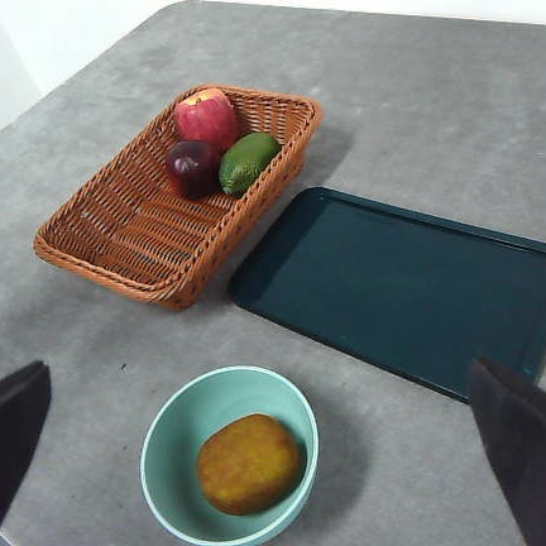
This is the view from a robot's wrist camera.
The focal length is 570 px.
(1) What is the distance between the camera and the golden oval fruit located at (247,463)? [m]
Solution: approximately 0.375 m
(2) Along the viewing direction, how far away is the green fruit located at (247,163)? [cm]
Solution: approximately 57.7 cm
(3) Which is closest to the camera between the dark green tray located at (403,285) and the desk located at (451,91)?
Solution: the dark green tray
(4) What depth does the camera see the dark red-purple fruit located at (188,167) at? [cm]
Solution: approximately 59.0 cm
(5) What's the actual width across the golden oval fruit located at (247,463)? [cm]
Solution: approximately 7.0 cm
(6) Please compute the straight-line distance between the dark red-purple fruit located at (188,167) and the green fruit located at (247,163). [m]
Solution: approximately 0.062 m
